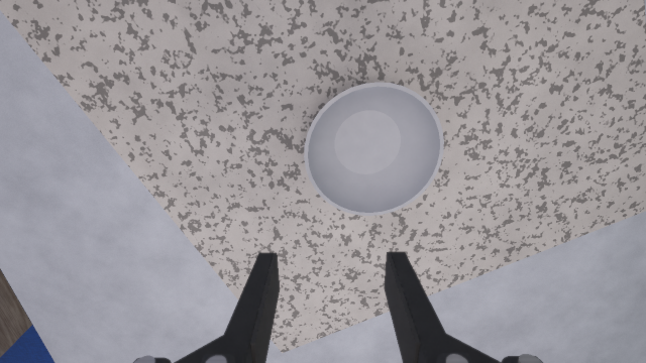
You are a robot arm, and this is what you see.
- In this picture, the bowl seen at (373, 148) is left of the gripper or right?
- Right
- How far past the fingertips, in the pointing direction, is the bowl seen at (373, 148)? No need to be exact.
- 18 centimeters
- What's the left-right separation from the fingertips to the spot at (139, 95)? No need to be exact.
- Left by 15 centimeters
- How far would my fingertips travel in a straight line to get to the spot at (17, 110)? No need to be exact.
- 31 centimeters
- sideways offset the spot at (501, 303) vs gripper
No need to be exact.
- Right by 20 centimeters
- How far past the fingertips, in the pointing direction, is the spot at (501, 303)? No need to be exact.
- 20 centimeters
